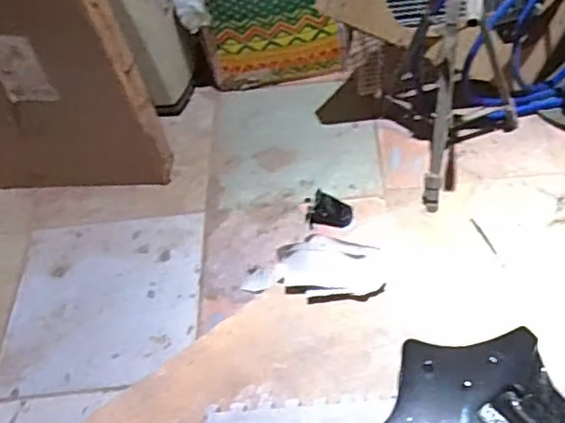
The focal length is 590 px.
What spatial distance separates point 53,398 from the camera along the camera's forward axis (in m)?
1.133

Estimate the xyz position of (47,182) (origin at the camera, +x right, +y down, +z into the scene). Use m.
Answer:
(-0.531, -0.062, 1.424)

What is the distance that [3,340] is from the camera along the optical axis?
1217 millimetres

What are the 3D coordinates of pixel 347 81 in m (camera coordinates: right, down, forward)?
(0.165, -0.320, 1.480)

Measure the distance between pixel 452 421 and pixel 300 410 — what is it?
0.545 feet

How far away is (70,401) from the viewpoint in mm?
1107

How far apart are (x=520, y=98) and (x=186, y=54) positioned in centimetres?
81.1

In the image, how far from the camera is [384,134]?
1.394 meters

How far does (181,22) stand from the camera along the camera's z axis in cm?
138.4

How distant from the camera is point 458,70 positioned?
1.227m

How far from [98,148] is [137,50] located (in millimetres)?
234

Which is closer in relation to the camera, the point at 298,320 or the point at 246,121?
the point at 298,320

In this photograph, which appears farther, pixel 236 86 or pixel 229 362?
pixel 236 86

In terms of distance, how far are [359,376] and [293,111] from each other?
945 millimetres

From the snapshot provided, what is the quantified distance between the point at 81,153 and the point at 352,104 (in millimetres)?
632

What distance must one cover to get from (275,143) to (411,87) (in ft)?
1.132

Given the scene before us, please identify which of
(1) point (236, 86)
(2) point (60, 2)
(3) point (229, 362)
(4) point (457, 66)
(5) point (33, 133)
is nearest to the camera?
(3) point (229, 362)

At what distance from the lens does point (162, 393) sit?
2.235 feet

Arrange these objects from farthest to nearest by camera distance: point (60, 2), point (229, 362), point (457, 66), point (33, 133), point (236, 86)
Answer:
point (236, 86), point (33, 133), point (457, 66), point (60, 2), point (229, 362)

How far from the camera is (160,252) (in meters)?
1.293

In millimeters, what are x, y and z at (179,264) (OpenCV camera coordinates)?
(-214, 114, 1277)

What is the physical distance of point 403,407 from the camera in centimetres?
57.1

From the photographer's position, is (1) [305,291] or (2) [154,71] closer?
(1) [305,291]
